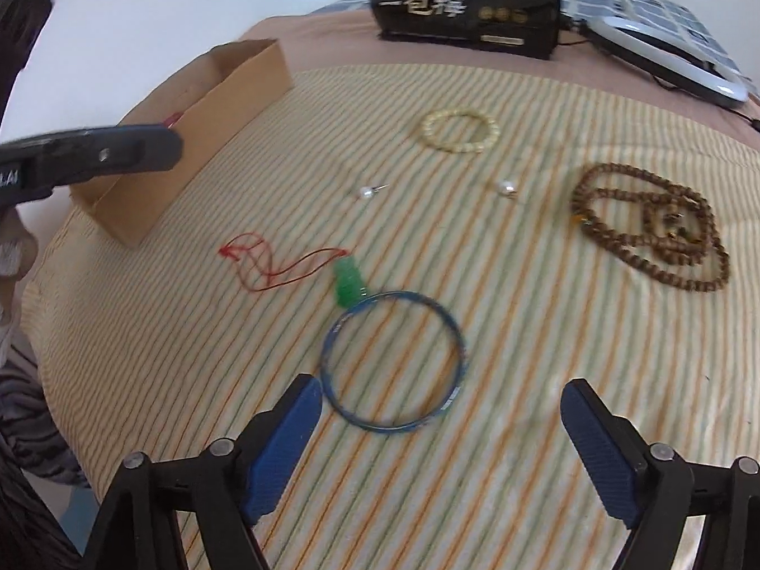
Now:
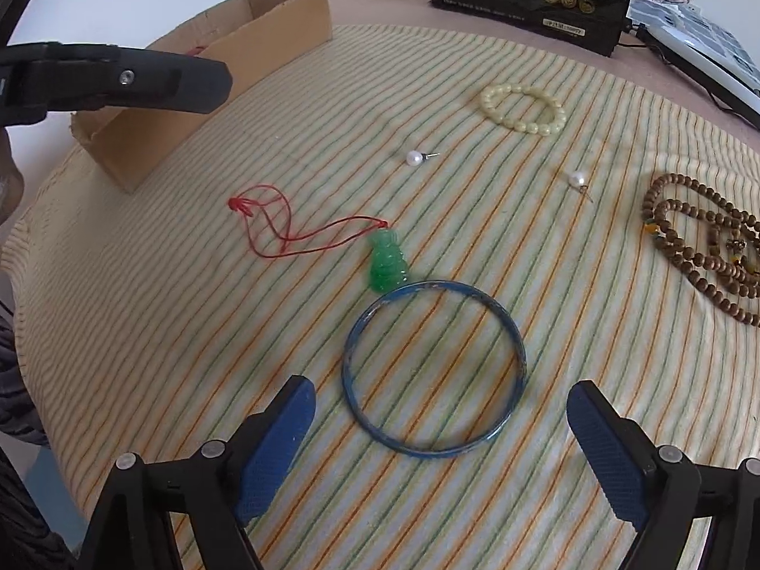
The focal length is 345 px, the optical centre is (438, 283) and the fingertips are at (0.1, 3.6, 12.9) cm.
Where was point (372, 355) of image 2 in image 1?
[343, 357]
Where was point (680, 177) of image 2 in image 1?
[612, 165]
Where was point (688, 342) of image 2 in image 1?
[623, 315]
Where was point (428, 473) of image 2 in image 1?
[393, 445]
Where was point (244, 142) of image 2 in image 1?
[226, 196]
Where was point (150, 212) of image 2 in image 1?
[155, 264]
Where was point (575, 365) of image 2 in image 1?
[511, 347]
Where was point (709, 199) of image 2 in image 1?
[645, 180]
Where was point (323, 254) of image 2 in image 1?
[300, 283]
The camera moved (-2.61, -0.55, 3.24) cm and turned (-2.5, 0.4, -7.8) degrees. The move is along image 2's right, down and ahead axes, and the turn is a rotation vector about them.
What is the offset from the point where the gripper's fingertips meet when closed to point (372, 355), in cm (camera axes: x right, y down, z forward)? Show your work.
In image 1: (343, 357)
Lens distortion: too large to triangulate
Depth ≈ 13.0 cm
Right of the camera = (x - centre x) * depth / focal length = (372 - 438) * 13.0 / 345 = -2.5 cm
Down from the camera = (y - centre y) * depth / focal length = (355 - 283) * 13.0 / 345 = 2.7 cm
From the fingertips = (right, down, depth) - fingertips = (-2.5, 2.7, 13.0) - (0.1, 3.6, 12.9) = (-2.6, -0.9, 0.1) cm
Between the fingers? maybe
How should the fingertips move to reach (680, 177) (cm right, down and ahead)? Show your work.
In image 1: (612, 165)
Lens distortion: too large to triangulate
Depth ≈ 17.3 cm
Right of the camera ≈ 15.6 cm
Down from the camera ≈ -6.8 cm
From the fingertips = (right, down, depth) - fingertips = (15.6, -6.8, 17.3) - (0.1, 3.6, 12.9) = (15.5, -10.4, 4.4) cm
Between the fingers? no
